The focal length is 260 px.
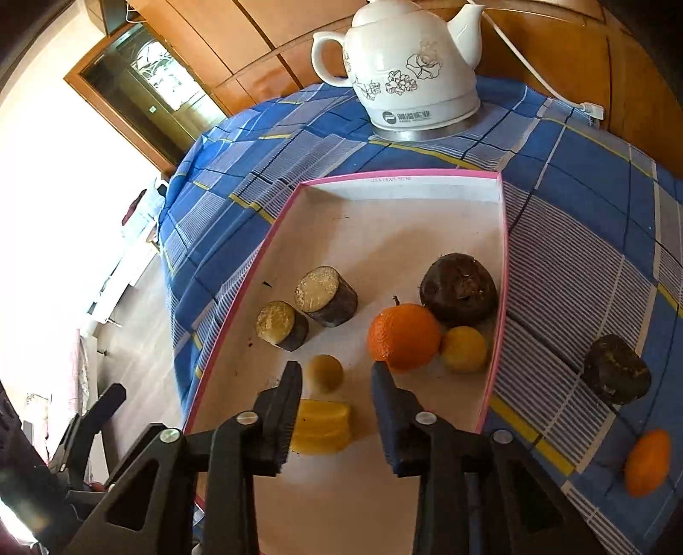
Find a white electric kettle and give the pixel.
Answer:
[412, 68]

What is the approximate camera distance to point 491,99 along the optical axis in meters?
0.233

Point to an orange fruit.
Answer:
(647, 463)

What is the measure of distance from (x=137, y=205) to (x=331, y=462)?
2364 mm

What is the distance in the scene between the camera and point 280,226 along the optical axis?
0.770 ft

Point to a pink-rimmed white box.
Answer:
(497, 273)

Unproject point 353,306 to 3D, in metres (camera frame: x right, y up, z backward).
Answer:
(0.012, -0.006, -0.181)

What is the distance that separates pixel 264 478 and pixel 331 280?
0.498ft

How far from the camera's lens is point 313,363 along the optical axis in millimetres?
161

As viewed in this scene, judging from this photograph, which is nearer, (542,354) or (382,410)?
(382,410)

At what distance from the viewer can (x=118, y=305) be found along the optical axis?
6.611 feet

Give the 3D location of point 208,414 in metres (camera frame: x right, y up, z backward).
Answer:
(-0.107, -0.097, -0.186)

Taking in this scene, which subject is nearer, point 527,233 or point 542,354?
point 542,354

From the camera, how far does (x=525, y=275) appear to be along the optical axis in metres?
0.141

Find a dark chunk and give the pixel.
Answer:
(616, 369)

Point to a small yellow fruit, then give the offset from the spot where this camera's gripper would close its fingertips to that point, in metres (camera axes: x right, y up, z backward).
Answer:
(464,348), offset (0.064, 0.011, 0.009)

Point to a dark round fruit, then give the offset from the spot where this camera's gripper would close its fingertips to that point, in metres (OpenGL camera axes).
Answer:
[459, 287], offset (0.067, 0.042, -0.004)

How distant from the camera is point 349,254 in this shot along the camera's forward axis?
211 millimetres

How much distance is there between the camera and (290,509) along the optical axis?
13.5 centimetres

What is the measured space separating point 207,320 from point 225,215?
6.36 inches

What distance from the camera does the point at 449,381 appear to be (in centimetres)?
13.5

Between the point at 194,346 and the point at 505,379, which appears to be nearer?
the point at 505,379

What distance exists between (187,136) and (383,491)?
4.534 m
